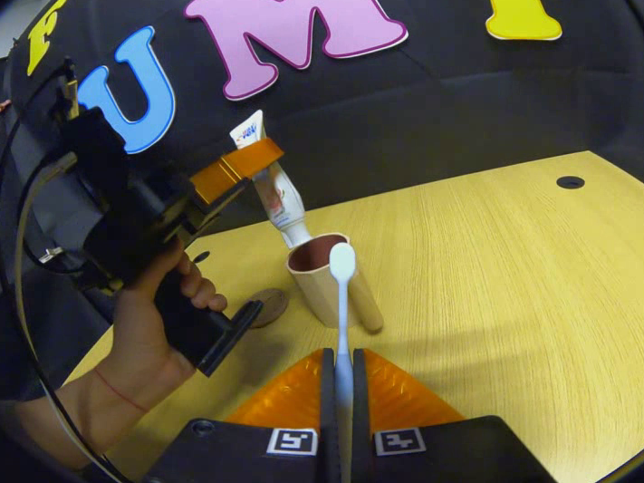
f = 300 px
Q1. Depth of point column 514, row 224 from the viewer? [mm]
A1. 341 mm

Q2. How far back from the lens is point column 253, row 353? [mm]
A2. 339 mm

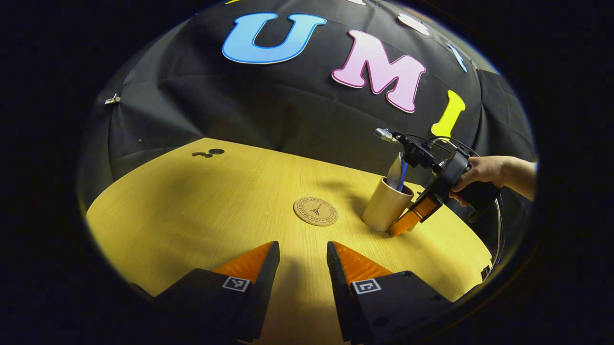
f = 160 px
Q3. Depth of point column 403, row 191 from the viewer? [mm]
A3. 282 mm

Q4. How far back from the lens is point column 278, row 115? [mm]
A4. 475 mm

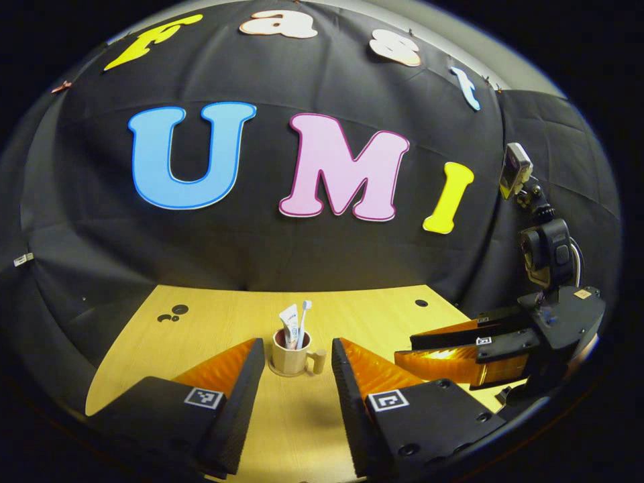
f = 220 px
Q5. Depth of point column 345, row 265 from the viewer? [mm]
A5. 698 mm

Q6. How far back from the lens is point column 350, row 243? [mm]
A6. 656 mm

